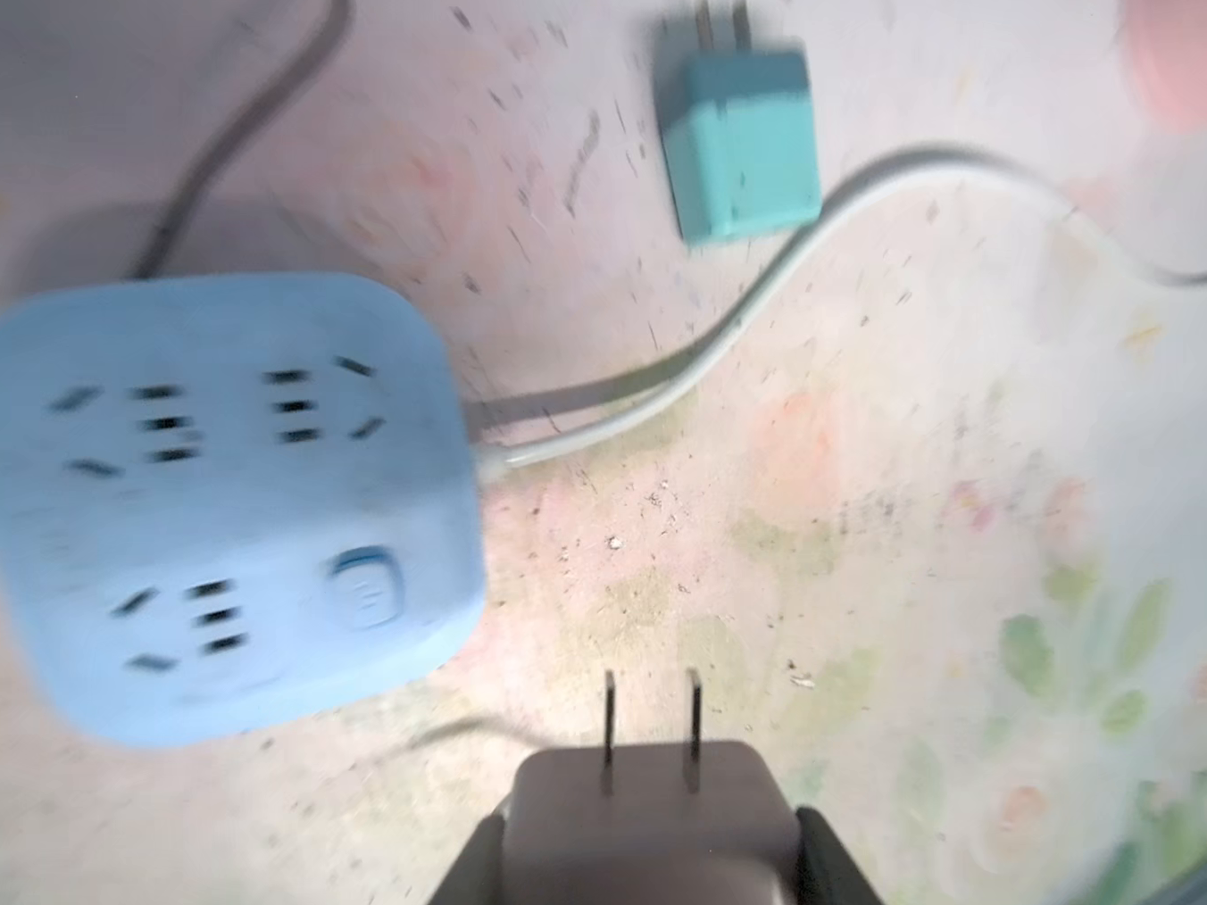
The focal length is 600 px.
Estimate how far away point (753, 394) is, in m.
0.214
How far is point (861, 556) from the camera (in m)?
0.242
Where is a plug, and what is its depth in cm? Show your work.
Position in the image: (736, 120)
Edge pixels: (665, 126), (811, 110)
Size in pixels = sqrt((811 - 665)**2 + (126 - 110)**2) = 147 px
Physical size ~ 4.3 cm
Depth = focal length * physical size / size in pixels = 600 * 4.3 / 147 = 17.6 cm
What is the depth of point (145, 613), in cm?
13.3
